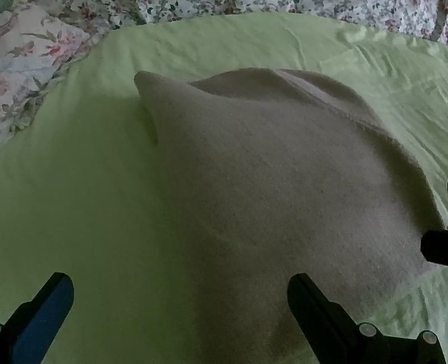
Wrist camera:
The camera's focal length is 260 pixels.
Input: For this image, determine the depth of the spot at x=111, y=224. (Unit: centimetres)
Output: 22 centimetres
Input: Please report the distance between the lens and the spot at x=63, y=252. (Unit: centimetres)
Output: 20 centimetres
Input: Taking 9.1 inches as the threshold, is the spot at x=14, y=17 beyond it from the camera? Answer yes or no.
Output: yes
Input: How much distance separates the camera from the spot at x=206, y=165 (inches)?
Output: 7 inches
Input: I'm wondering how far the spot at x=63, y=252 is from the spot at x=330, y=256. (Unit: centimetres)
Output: 23 centimetres
